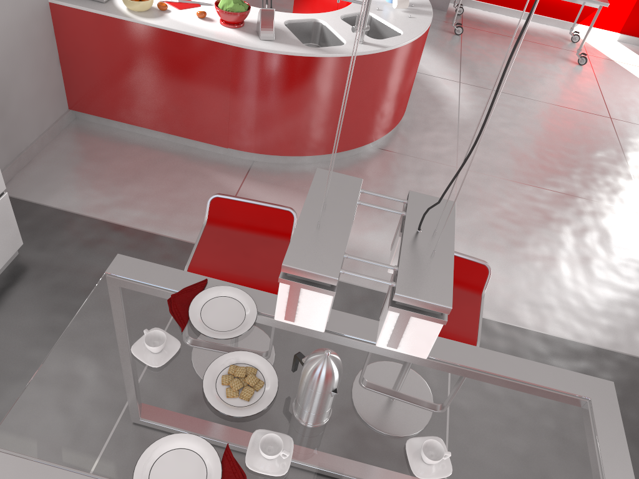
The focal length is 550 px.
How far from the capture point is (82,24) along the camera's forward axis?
139 inches

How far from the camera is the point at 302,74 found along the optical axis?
3.55 meters

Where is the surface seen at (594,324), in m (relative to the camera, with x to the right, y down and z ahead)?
(1.67, 0.52, 3.36)

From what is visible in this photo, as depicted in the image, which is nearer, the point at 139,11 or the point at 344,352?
the point at 344,352

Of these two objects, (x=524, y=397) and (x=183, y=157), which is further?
(x=183, y=157)

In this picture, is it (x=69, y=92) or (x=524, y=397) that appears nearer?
(x=524, y=397)

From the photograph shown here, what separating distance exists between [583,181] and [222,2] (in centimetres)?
311

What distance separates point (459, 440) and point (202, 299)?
0.89m

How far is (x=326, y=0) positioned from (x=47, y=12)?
90.9 inches

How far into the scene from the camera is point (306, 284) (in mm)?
973

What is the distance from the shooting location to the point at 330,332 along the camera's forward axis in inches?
69.9

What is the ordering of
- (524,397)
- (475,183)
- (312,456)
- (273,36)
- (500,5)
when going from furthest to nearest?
1. (500,5)
2. (475,183)
3. (273,36)
4. (524,397)
5. (312,456)

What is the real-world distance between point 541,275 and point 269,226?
6.78 feet

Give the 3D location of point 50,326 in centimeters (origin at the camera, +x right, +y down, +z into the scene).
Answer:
(-136, 44, 279)

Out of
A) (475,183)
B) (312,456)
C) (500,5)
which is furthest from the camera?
(500,5)

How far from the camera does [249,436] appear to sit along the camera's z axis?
149 centimetres

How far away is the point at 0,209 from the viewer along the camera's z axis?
9.05 feet

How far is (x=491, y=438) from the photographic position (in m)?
1.59

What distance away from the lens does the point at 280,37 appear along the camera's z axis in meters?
3.56

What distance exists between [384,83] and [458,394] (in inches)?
107

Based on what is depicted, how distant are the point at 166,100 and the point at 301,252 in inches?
124

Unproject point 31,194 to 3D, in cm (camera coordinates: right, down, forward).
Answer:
(-180, -28, 345)

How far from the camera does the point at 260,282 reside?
7.33 feet
